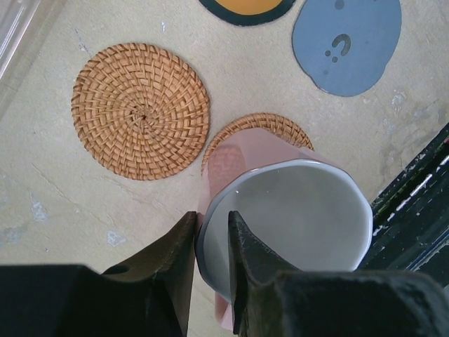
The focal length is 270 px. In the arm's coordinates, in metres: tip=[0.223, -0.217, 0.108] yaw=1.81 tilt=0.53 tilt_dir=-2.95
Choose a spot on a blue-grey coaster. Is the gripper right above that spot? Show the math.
Blue-grey coaster: pixel (345, 38)
Spot straight below the gripper: (214, 167)
Gap right in the picture: about 0.102 m
Gap up in the picture: about 0.104 m
Picture right, in the arm's axes = (cos(yaw), sin(yaw)) = (cos(1.81), sin(1.81)) = (-0.237, 0.972)
Picture up, in the arm's axes = (-sin(yaw), cos(yaw)) = (-0.972, -0.237)
Move = gap right * picture right + gap up * picture up = 0.102 * (-0.237, 0.972) + 0.104 * (-0.972, -0.237) = (-0.125, 0.074) m
Target = tip + move = (0.223, -0.217) + (-0.125, 0.074) = (0.098, -0.143) m
Distance to move = sqrt((-0.125)^2 + 0.074^2) = 0.145 m
Lined up (within 0.02 m)? 0.145 >= 0.02, so no
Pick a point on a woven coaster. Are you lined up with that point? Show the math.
Woven coaster: pixel (141, 101)
Spot straight below the gripper: (214, 167)
Gap right in the picture: about -0.056 m
Gap up in the picture: about 0.056 m
Picture right, in the arm's axes = (cos(yaw), sin(yaw)) = (cos(1.81), sin(1.81)) = (-0.237, 0.972)
Picture up, in the arm's axes = (-sin(yaw), cos(yaw)) = (-0.972, -0.237)
Move = gap right * picture right + gap up * picture up = -0.056 * (-0.237, 0.972) + 0.056 * (-0.972, -0.237) = (-0.041, -0.068) m
Target = tip + move = (0.223, -0.217) + (-0.041, -0.068) = (0.182, -0.285) m
Distance to move = sqrt((-0.041)^2 + (-0.068)^2) = 0.079 m
Lined up (within 0.02 m)? 0.079 >= 0.02, so no
